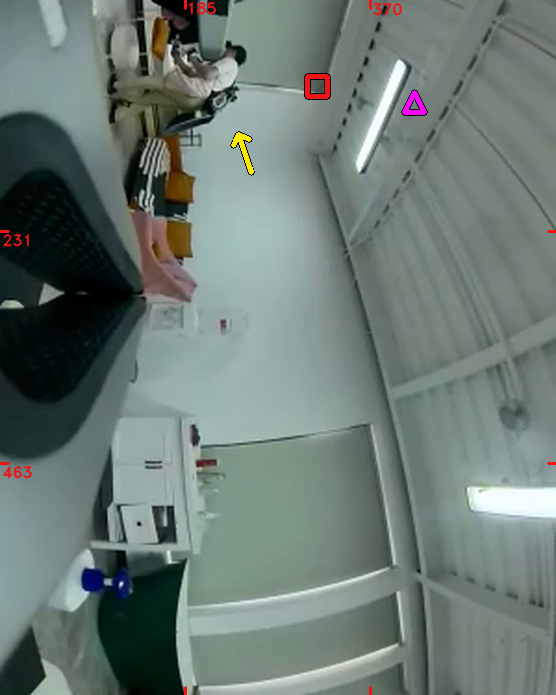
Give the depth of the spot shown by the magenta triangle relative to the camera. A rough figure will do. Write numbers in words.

One hundred sixty-three centimetres.

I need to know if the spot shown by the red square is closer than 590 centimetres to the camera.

Yes.

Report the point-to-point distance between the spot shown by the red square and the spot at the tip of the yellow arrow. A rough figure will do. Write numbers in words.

One hundred thirty-four centimetres.

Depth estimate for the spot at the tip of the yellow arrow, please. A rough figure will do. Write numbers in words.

Three hundred twenty-seven centimetres.

